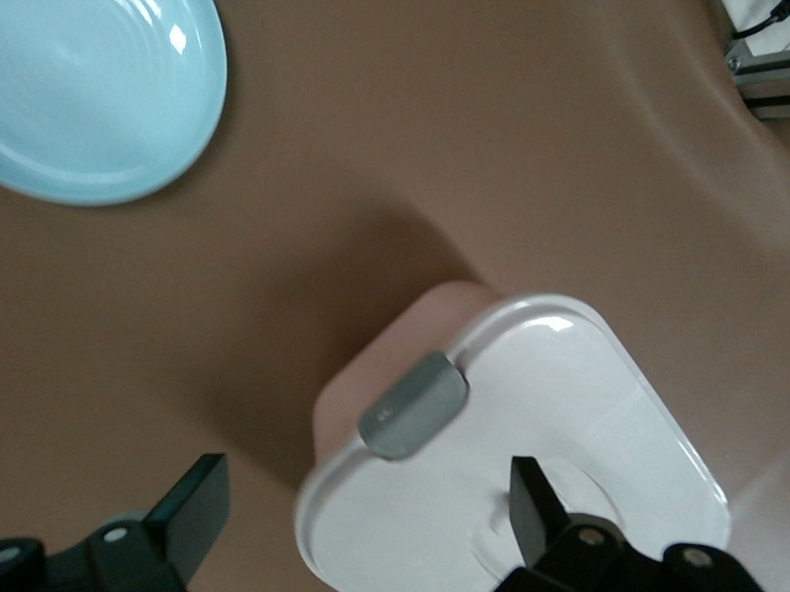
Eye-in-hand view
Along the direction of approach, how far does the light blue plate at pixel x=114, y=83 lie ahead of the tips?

0.161 m.

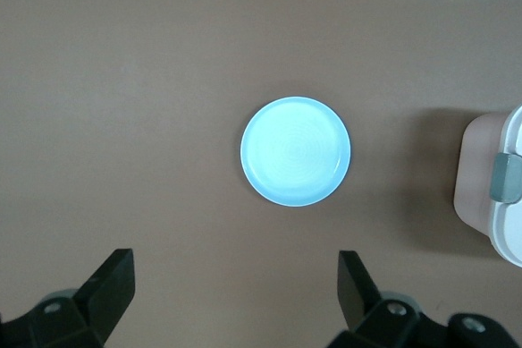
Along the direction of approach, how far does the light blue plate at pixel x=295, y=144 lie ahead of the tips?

0.439 m.

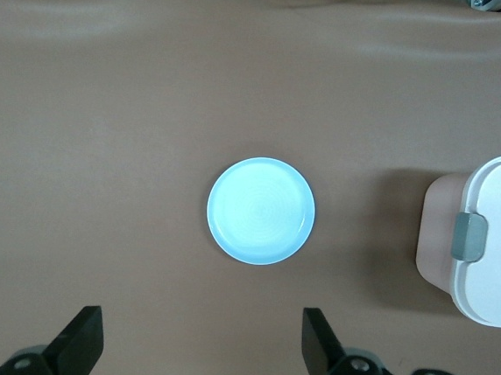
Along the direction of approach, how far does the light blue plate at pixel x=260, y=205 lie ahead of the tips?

0.439 m.

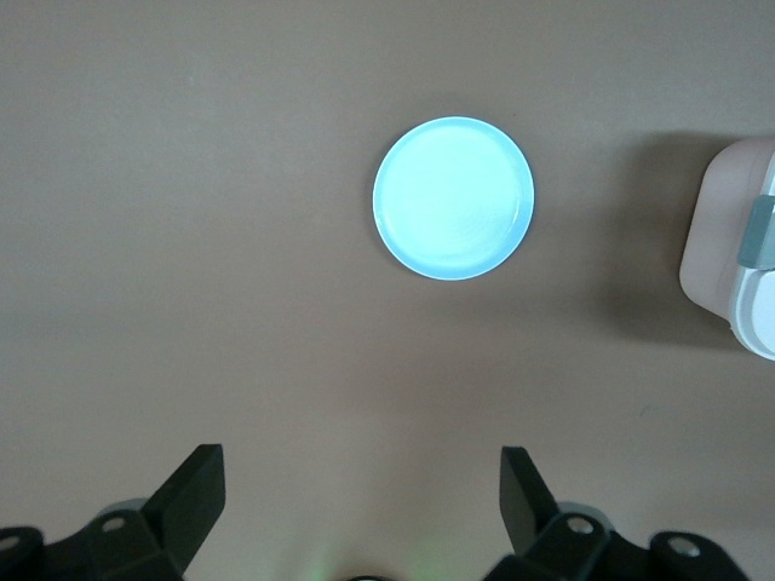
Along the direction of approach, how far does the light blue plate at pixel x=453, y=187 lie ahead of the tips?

0.403 m.

